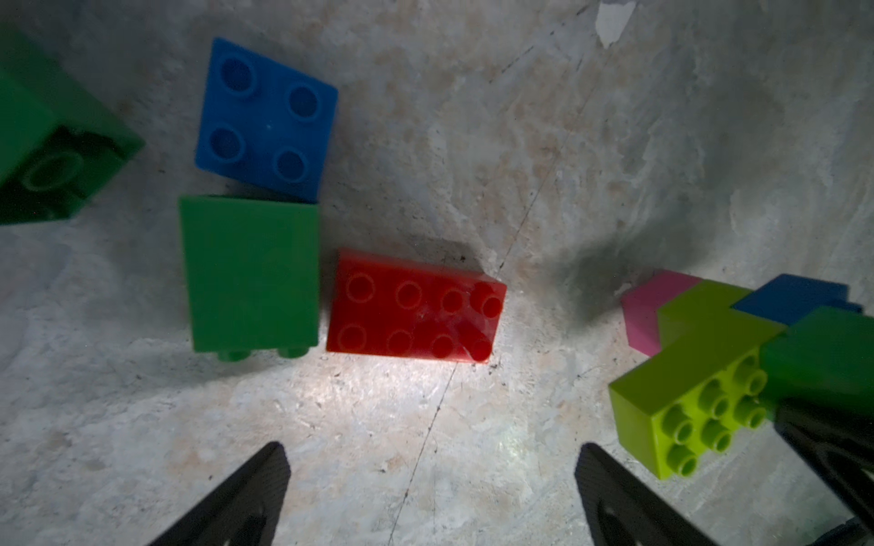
If you walked around to the far side and faced the camera, would the green brick at (251, 274) be on your left or right relative to the loose red brick at (415, 312)?
[A] right
[B] left
Answer: A
If the arm was aimed at the green brick at (251, 274) but stopped at the loose red brick at (415, 312), on which side of its target did it miss, left or right?
[A] left
[B] right
Answer: B
If the next step is backing off from the blue brick at (268, 123), which way, left or right in the camera image, should the gripper head?
[A] right
[B] left
Answer: A
